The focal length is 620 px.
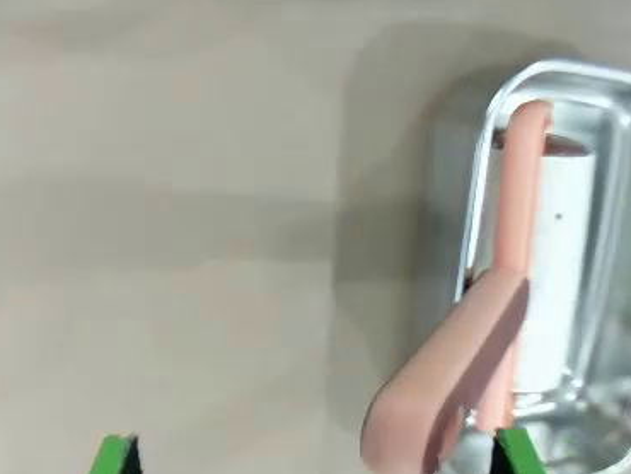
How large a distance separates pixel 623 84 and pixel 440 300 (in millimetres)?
114

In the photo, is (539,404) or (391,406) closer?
(391,406)

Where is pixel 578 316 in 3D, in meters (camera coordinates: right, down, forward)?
(0.136, 0.039, 0.298)

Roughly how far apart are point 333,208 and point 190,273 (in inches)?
2.44

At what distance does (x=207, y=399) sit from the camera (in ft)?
0.833

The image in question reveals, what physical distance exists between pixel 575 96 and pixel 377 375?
0.155 meters

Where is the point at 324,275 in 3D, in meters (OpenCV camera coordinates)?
(0.004, 0.016, 0.253)

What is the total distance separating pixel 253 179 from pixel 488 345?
114mm

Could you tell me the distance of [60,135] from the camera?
209 millimetres

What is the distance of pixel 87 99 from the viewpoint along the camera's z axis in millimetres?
208

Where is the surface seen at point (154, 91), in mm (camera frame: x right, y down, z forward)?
(-58, -53, 214)

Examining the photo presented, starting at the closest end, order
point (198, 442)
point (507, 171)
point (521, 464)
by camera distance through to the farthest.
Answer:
point (521, 464) < point (507, 171) < point (198, 442)

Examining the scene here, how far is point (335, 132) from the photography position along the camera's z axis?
0.237 m

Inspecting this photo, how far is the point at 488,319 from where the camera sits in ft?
0.545

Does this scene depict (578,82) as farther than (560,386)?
No

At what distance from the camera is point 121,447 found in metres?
0.124

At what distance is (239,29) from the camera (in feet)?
0.711

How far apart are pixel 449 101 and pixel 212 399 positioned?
0.521ft

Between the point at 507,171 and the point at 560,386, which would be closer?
the point at 507,171

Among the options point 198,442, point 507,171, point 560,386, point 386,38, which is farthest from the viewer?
point 560,386

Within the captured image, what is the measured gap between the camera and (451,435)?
0.445 ft

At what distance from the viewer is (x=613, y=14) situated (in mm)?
258

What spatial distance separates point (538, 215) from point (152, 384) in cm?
16.6
